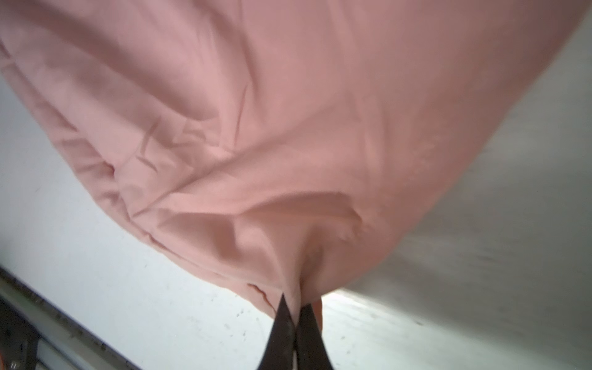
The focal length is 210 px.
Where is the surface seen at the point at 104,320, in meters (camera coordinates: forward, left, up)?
(0.213, 0.196, -0.133)

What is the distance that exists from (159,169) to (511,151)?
0.214 m

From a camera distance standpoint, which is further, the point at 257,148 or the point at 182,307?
the point at 182,307

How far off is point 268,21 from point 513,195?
160 mm

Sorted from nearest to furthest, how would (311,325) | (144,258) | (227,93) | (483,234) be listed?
(311,325)
(483,234)
(227,93)
(144,258)

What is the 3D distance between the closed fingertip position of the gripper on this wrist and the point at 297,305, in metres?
0.014

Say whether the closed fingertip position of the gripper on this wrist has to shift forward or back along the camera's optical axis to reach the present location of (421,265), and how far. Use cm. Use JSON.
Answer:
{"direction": "forward", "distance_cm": 2.1}

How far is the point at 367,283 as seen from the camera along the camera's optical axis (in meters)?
0.126

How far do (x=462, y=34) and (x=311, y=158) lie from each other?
9.6 cm

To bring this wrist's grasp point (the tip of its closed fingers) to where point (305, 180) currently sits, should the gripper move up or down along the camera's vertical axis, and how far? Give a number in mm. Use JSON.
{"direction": "up", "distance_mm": 51}

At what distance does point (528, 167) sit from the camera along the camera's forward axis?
0.100 meters

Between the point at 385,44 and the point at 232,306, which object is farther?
the point at 232,306

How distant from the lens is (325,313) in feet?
0.440

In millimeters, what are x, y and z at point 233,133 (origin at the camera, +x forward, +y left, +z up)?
(136, 40, 29)

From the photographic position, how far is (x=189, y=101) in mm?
149

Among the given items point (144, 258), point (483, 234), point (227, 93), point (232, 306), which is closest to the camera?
point (483, 234)

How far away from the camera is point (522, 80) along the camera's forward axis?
0.329 feet

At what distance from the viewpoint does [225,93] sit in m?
0.135

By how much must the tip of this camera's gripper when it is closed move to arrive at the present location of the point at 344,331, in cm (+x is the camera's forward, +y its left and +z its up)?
(3.6, -3.2, -3.7)

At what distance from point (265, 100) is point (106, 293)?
0.245 m

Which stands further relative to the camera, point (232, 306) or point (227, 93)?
point (232, 306)

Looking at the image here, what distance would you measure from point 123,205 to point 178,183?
0.076 metres

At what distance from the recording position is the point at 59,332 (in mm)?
245

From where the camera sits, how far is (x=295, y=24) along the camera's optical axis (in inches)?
4.85

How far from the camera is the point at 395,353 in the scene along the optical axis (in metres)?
0.121

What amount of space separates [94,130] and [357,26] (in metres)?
0.219

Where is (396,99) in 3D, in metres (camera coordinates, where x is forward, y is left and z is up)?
(0.113, -0.055, 0.042)
